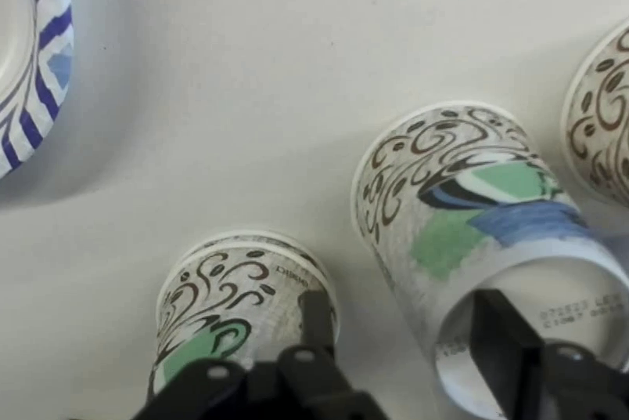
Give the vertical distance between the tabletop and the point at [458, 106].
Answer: It's 0 millimetres up.
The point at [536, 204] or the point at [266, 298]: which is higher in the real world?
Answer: It's the point at [536, 204].
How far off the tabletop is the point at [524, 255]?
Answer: Its height is 117 millimetres.
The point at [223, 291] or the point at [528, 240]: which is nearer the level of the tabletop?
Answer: The point at [223, 291] is lower.
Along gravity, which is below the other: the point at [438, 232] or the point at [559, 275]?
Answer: It's the point at [438, 232].
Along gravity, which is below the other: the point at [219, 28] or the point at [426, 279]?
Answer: The point at [219, 28] is lower.
